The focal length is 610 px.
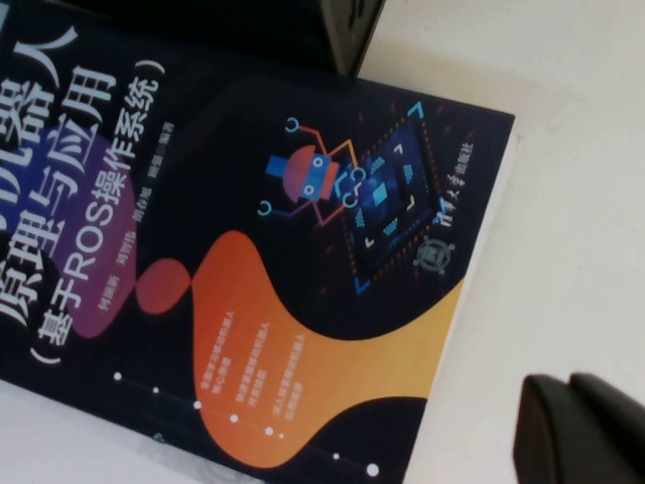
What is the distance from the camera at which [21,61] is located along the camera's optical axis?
0.957ft

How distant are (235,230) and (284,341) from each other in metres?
0.053

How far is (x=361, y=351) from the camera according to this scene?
246mm

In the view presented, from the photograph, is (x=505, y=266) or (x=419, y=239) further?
(x=505, y=266)

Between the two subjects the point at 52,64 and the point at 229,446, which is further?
the point at 52,64

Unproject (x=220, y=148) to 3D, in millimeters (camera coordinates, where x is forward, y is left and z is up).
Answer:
(271, 44, 47)

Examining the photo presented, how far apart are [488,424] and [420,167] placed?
0.401ft

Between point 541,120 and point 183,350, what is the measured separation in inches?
7.99

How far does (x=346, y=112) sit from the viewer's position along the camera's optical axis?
265mm

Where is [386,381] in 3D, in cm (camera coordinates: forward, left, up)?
(24.3, -2.6, -5.0)

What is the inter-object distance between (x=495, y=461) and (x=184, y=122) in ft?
0.681

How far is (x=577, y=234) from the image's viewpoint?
0.291 metres

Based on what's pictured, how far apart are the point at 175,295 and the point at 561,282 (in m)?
0.177

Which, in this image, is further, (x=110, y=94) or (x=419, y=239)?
(x=110, y=94)

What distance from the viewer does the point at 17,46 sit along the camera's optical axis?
0.293m

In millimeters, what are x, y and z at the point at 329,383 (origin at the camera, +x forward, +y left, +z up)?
(246, -4, -52)

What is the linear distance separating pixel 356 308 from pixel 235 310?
2.02 inches

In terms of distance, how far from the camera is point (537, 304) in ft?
0.946

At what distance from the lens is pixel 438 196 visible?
25.3cm

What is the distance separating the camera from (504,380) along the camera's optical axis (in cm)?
28.4

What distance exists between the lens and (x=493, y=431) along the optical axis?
0.281 metres
